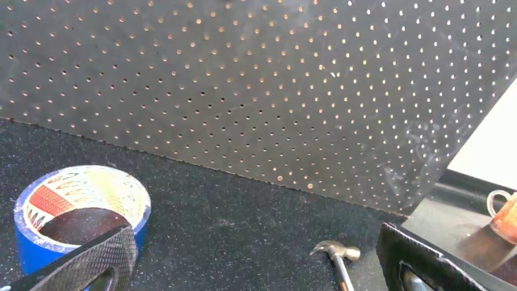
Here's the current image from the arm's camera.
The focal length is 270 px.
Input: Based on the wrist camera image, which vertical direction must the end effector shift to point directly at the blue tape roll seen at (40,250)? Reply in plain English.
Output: Camera frame says down.
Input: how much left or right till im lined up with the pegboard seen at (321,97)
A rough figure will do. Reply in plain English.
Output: 3 inches right or so.
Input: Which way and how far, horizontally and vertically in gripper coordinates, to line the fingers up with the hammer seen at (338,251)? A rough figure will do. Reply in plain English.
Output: Aligning the claw with the hammer seen at (338,251) in the gripper frame takes 4 inches right and 7 inches down.
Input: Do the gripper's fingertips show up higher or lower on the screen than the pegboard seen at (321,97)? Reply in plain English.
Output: In the shot, the gripper's fingertips appear lower than the pegboard seen at (321,97).
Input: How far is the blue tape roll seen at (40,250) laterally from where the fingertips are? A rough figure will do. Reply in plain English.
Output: For the blue tape roll seen at (40,250): 6 inches left.
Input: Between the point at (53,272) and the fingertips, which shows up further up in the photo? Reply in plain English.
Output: In the photo, the fingertips appear further up.
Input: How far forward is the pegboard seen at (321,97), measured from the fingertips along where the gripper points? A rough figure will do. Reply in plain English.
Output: Something like 10 inches.
